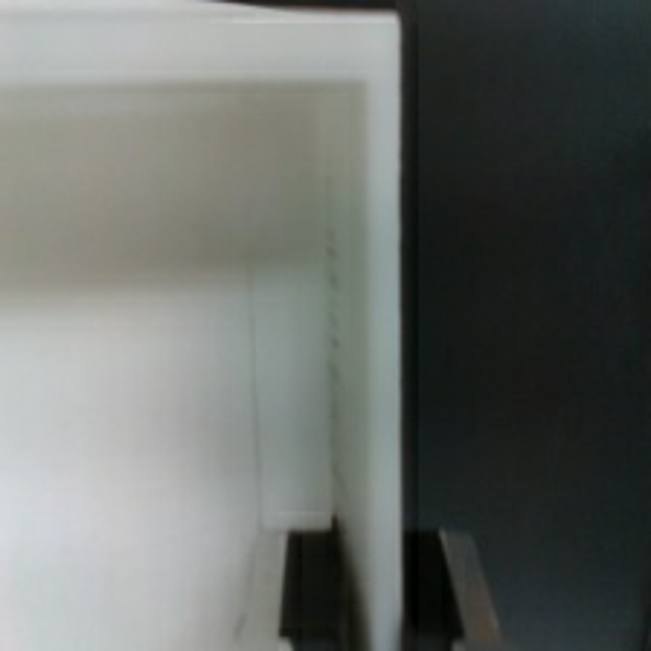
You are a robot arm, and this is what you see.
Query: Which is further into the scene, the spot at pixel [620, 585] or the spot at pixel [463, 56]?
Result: The spot at pixel [620, 585].
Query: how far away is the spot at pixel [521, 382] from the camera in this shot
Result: The camera is 26.1 cm from the spot at pixel [521, 382].
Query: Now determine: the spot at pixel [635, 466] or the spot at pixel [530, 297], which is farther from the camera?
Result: The spot at pixel [635, 466] lies farther out.
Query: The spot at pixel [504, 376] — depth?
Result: Around 25.6 cm.
